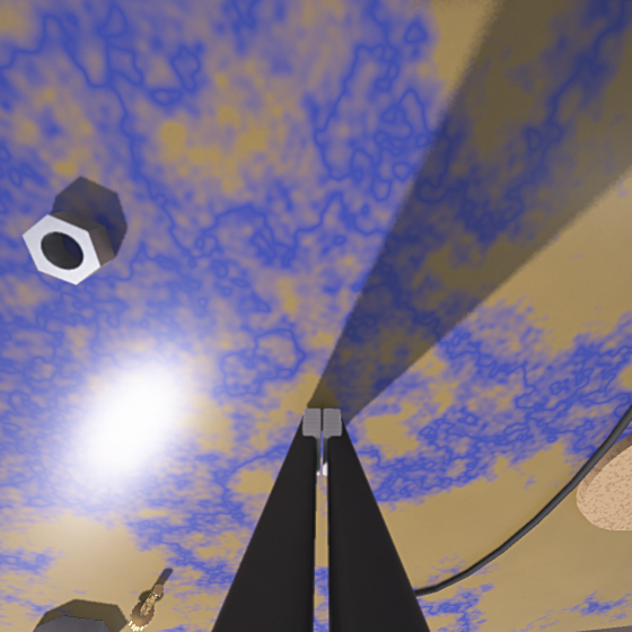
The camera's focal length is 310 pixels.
| point-to-point distance the bolt located at (x=142, y=612)–the nut located at (x=58, y=255) | 8 in |
| camera depth of the surface at (x=546, y=603) | 9 in |
| camera-to-surface at (x=577, y=617) distance | 9 in |
| sensor-to-nut located at (x=58, y=255) distance | 3 in |
